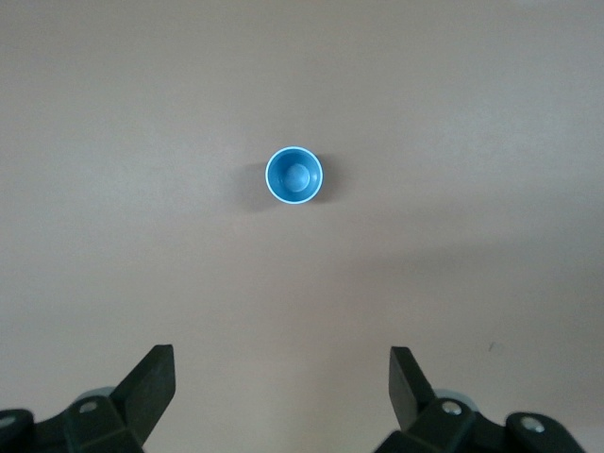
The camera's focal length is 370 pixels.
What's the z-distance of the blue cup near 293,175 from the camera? 59.1 cm, roughly.
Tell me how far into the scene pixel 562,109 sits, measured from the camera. Approximately 58.8 cm.
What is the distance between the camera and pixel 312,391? Estimated at 63.8 cm.
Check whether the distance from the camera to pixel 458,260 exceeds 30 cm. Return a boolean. true
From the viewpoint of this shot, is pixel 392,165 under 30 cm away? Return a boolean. false
